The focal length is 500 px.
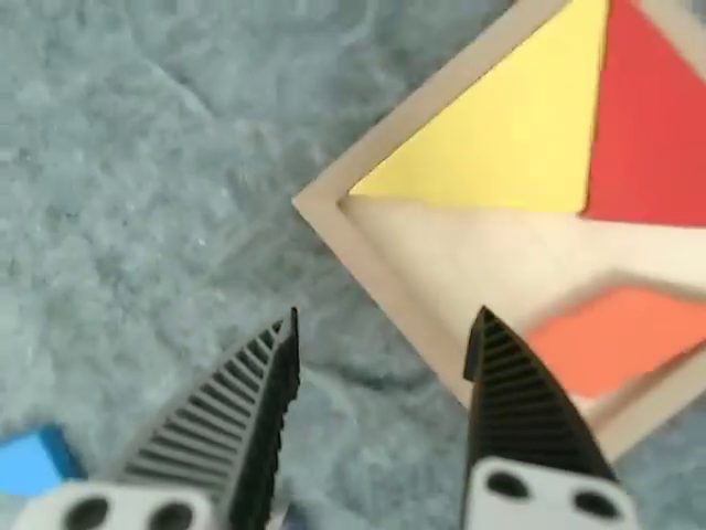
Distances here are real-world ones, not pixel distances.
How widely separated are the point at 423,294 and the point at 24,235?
127mm

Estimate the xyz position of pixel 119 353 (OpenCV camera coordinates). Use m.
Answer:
(-0.070, 0.030, 0.159)

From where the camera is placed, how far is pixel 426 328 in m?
0.147

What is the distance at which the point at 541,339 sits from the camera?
14.7cm

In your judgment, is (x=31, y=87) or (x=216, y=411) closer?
(x=216, y=411)

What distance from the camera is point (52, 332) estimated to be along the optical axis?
161 mm

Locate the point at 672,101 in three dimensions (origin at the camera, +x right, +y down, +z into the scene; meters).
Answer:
(0.090, -0.043, 0.137)

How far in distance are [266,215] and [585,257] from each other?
9.4 cm

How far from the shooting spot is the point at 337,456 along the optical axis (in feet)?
0.510

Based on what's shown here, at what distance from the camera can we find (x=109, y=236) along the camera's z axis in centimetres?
15.7

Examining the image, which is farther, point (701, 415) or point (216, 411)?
point (701, 415)

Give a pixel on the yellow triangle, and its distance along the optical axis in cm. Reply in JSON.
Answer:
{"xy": [520, 131], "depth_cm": 14.1}

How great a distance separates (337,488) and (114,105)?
136mm

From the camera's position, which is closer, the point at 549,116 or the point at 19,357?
the point at 549,116

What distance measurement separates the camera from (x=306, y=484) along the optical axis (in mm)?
156

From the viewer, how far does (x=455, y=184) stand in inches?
5.66

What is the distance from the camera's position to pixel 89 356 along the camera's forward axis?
16.0cm

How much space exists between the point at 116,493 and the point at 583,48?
0.150 meters
